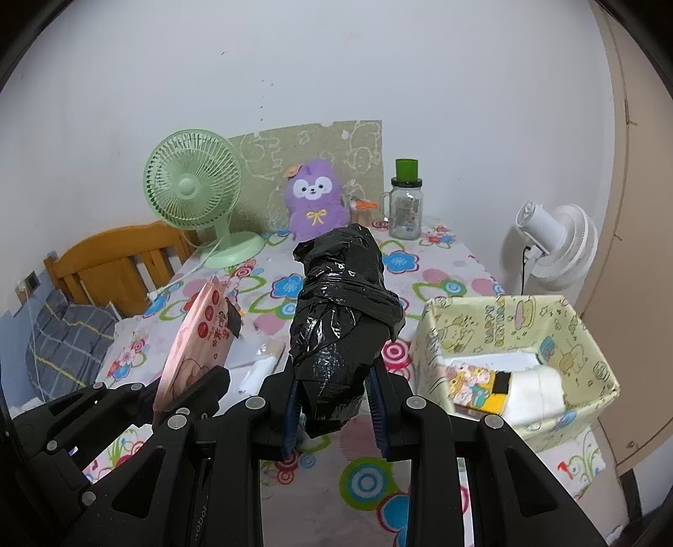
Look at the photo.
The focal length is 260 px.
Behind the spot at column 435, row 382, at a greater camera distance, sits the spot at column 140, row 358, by 16 cm.
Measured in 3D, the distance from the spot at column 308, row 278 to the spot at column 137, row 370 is 39 cm.
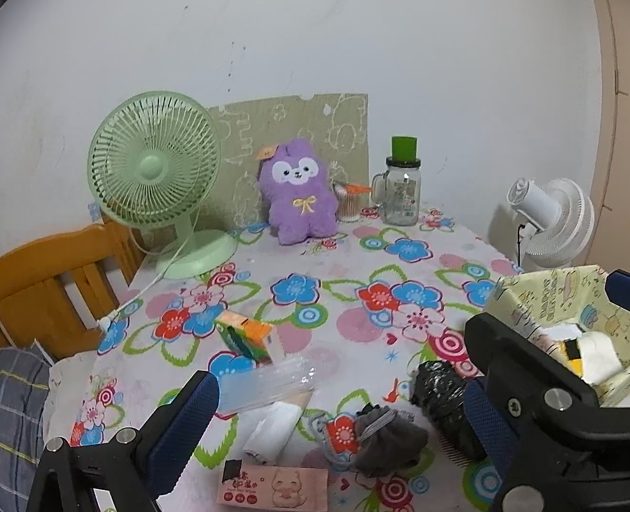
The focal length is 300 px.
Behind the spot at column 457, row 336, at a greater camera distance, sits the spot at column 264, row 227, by 34 cm.
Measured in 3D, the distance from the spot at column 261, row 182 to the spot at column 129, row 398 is 45 cm.
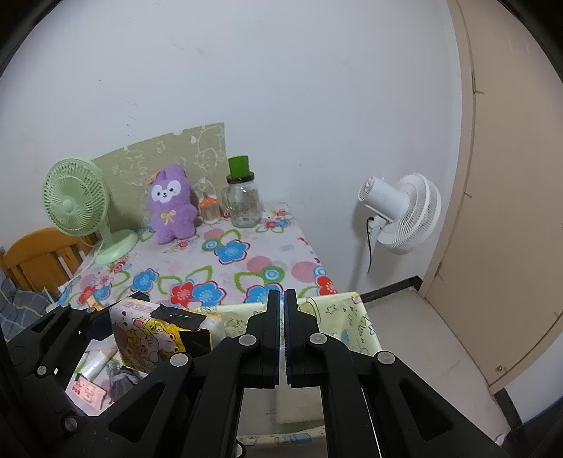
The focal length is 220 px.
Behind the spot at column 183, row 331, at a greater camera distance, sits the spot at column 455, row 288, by 78 cm.
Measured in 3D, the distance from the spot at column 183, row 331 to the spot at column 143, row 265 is 47 cm.
